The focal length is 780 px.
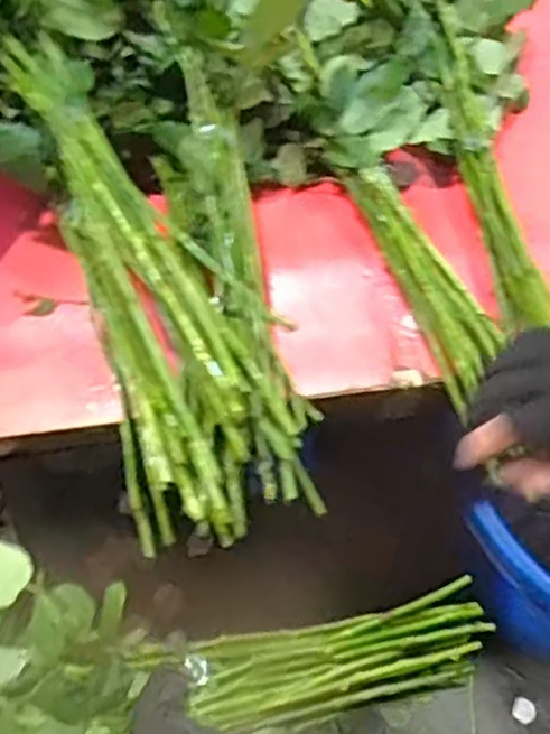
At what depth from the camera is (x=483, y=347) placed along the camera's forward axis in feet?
1.881

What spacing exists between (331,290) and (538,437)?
0.954 feet

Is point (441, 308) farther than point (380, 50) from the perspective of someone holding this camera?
No

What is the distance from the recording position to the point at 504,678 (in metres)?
1.236

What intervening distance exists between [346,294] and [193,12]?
0.253m

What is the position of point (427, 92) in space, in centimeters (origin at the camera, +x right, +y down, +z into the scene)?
(13.8, -24.9, 68.0)

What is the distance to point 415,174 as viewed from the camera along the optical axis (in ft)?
2.266

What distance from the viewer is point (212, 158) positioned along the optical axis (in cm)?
58.0

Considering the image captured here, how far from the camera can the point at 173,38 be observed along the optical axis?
61.8cm

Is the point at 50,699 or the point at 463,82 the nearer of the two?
the point at 50,699

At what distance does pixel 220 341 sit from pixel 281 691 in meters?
0.231

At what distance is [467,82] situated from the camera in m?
0.682

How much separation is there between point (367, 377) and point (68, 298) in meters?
0.250

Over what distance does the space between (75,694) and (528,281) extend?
0.416 metres

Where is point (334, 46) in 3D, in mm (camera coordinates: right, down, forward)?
(54, -292, 688)

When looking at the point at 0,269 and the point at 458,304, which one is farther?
the point at 0,269

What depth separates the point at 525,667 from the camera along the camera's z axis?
4.073 feet

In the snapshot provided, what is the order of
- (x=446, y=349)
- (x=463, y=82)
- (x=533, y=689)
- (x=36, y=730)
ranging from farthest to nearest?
(x=533, y=689) → (x=463, y=82) → (x=446, y=349) → (x=36, y=730)

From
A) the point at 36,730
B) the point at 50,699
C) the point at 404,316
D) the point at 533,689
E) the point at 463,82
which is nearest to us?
the point at 36,730

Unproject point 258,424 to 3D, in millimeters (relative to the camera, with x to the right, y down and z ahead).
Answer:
(-11, 38, 530)

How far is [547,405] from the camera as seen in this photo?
0.388m

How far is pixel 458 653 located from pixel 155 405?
26.7cm

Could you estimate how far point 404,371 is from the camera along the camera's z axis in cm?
60.0
